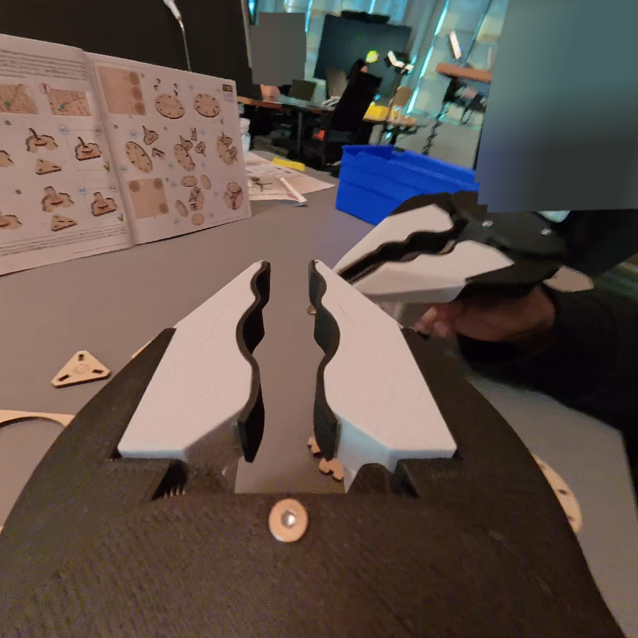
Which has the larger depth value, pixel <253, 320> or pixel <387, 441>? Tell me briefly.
Looking at pixel <253, 320> and pixel <387, 441>, the one further back is pixel <253, 320>.

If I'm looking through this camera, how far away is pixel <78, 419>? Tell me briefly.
Seen from the camera, pixel <78, 419> lies at a depth of 6.7 centimeters.

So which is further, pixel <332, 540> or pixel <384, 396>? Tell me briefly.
For pixel <332, 540> versus pixel <384, 396>, the deeper object is pixel <384, 396>.

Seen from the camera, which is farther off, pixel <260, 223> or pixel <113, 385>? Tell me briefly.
As for pixel <260, 223> and pixel <113, 385>, the farther away is pixel <260, 223>.

